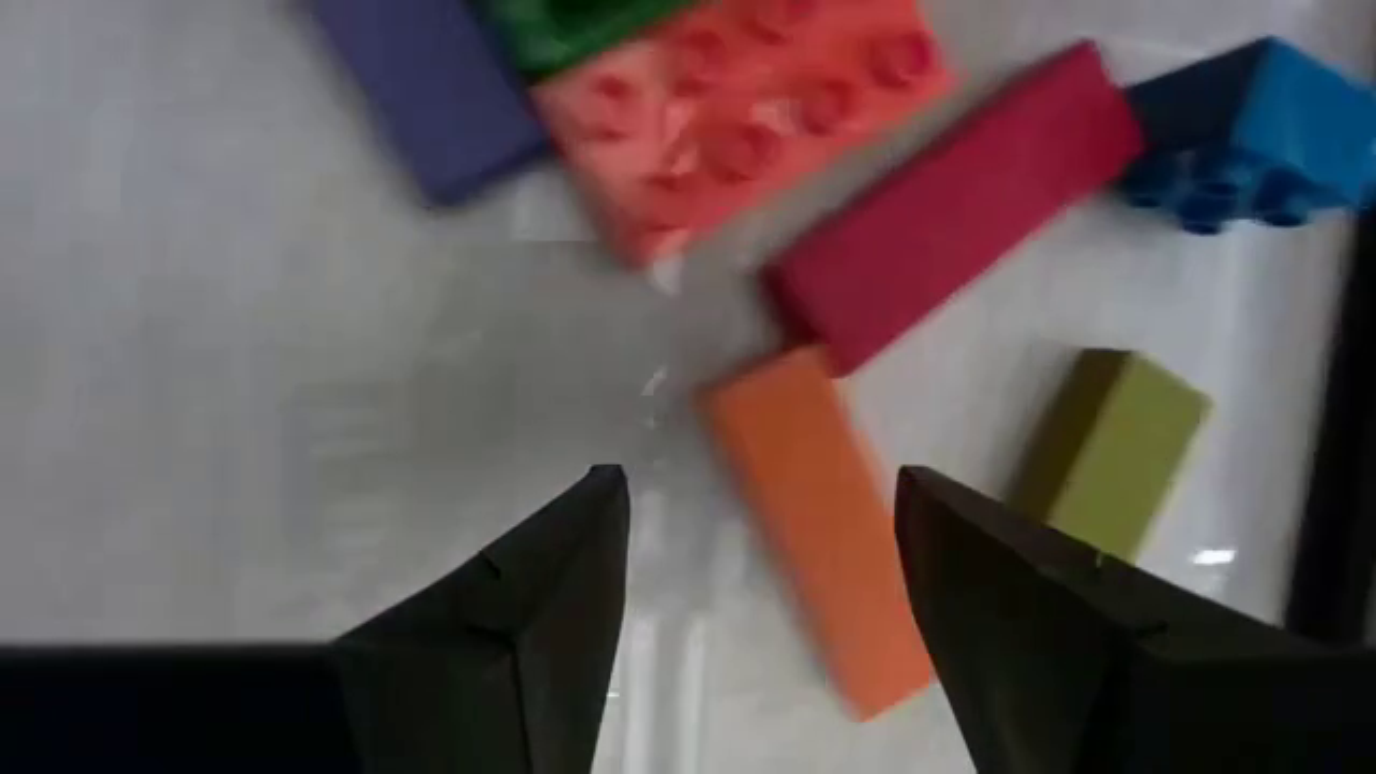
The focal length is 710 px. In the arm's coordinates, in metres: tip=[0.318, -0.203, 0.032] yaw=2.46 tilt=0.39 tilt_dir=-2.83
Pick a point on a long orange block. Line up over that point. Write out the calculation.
Long orange block: at (818, 527)
Spot straight below the gripper: (702, 474)
Gap right in the image ≈ 0.019 m
Gap up in the image ≈ -0.009 m
Image right, in the arm's axes = (cos(yaw), sin(yaw)) = (cos(2.46), sin(2.46)) = (-0.777, 0.630)
Image up, in the arm's axes = (-sin(yaw), cos(yaw)) = (-0.630, -0.777)
Move = gap right · image right + gap up · image up = 0.019 · (-0.777, 0.630) + (-0.009) · (-0.630, -0.777) = (-0.009, 0.019) m
Target = tip + move = (0.318, -0.203) + (-0.009, 0.019) = (0.309, -0.184) m
Distance to move = √((-0.009)² + 0.019²) = 0.021 m
Lined up before the move (within 0.02 m)? 0.021 ≥ 0.02, so no
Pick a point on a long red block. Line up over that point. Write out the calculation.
Long red block: at (957, 205)
Spot straight below the gripper: (702, 474)
Gap right in the image ≈ 0.044 m
Gap up in the image ≈ 0.052 m
Image right, in the arm's axes = (cos(yaw), sin(yaw)) = (cos(2.46), sin(2.46)) = (-0.777, 0.630)
Image up, in the arm's axes = (-sin(yaw), cos(yaw)) = (-0.630, -0.777)
Move = gap right · image right + gap up · image up = 0.044 · (-0.777, 0.630) + 0.052 · (-0.630, -0.777) = (-0.067, -0.013) m
Target = tip + move = (0.318, -0.203) + (-0.067, -0.013) = (0.251, -0.216) m
Distance to move = √((-0.067)² + (-0.013)²) = 0.068 m
Lined up before the move (within 0.02 m)? 0.068 ≥ 0.02, so no
